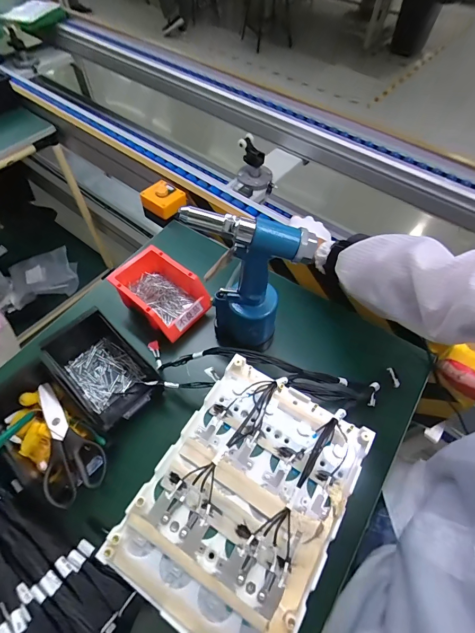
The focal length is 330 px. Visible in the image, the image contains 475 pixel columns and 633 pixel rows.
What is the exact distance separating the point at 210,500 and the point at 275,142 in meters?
1.204

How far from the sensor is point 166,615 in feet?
0.920

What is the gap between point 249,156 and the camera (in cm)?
99.8

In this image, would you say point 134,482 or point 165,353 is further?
point 165,353

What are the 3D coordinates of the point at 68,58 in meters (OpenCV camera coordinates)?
(-1.048, -1.596, 2.051)

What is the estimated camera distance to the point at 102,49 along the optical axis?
1554 mm

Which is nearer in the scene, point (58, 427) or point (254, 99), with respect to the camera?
point (58, 427)

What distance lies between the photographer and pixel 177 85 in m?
1.351

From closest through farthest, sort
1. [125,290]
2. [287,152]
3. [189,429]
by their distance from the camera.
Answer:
[189,429], [125,290], [287,152]

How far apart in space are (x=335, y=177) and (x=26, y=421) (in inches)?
43.87

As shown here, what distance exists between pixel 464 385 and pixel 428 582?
0.314 meters

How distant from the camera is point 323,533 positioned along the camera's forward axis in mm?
308

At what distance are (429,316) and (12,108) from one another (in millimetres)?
1437

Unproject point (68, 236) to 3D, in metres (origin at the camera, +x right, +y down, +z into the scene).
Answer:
(-0.947, -0.446, 1.854)

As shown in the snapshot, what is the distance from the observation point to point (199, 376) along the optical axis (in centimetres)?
53.8

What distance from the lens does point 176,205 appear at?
773 mm

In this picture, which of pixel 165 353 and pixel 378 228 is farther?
pixel 378 228

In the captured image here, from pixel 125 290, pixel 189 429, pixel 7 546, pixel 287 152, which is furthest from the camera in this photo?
pixel 287 152

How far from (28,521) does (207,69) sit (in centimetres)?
153.1

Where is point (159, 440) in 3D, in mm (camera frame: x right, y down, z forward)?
(-120, 190, 508)

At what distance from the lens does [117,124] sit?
2.035 metres

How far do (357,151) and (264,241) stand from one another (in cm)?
80.8

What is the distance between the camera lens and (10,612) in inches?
14.57
